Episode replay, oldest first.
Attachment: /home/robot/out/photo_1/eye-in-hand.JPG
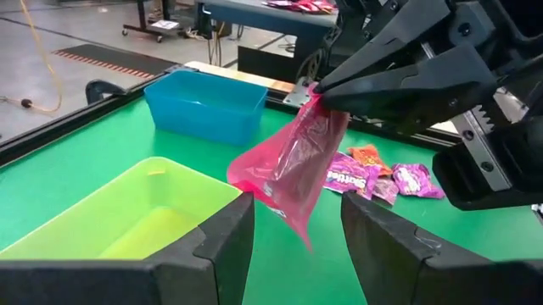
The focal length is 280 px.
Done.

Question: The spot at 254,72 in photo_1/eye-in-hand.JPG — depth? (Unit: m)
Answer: 1.512

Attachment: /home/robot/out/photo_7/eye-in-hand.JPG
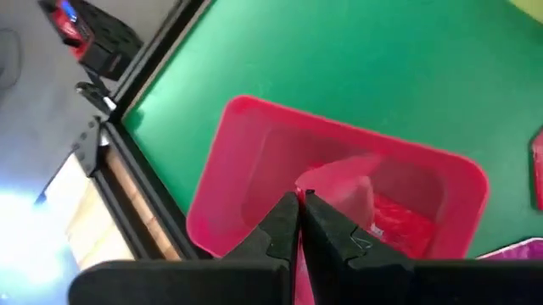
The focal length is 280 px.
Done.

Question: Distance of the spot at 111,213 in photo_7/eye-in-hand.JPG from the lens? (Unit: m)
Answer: 0.340

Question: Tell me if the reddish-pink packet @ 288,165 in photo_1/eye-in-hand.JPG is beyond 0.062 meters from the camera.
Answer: yes

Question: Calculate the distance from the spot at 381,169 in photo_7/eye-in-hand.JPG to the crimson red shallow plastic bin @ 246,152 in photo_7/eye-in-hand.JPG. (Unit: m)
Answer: 0.116

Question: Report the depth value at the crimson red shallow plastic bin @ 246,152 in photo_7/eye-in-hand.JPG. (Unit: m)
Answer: 0.251

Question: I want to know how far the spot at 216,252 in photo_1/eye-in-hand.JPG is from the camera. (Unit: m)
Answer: 0.061

